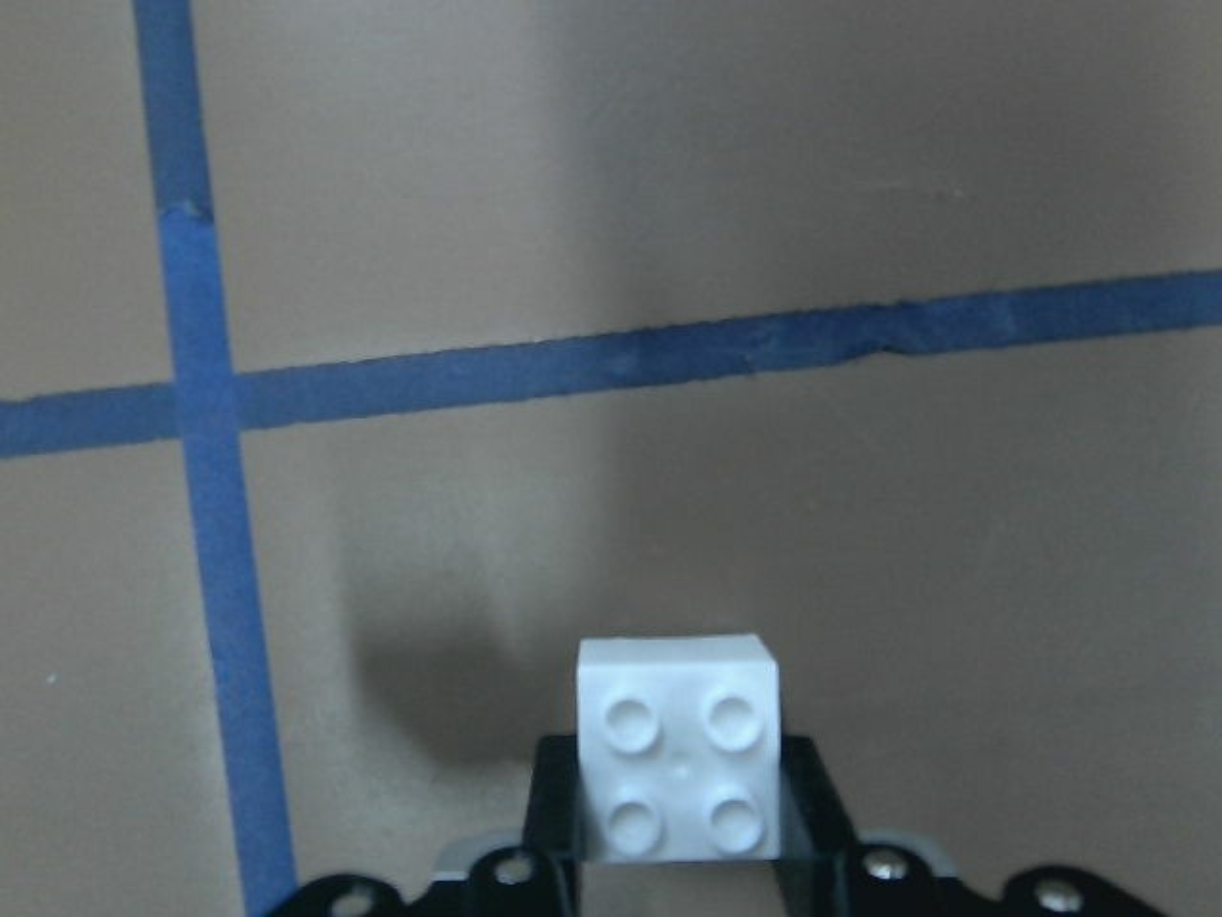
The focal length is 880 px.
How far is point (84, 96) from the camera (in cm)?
15.9
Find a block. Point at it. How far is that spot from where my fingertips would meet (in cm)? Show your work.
Where the fingertips would meet: pixel (684, 779), depth ≈ 16.0 cm
Block: pixel (676, 711), depth ≈ 14.6 cm
Ahead = object depth - fingertip depth = 14.6 - 16.0 = -1.4 cm
Right of the fingertips ≈ -0.2 cm
Down from the fingertips ≈ -1.6 cm
Straight-line distance = √(ahead² + right² + down²) = √((-1.4)² + (-0.2)² + (-1.6)²) = 2.1 cm
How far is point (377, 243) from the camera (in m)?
0.160
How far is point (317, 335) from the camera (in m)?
0.161
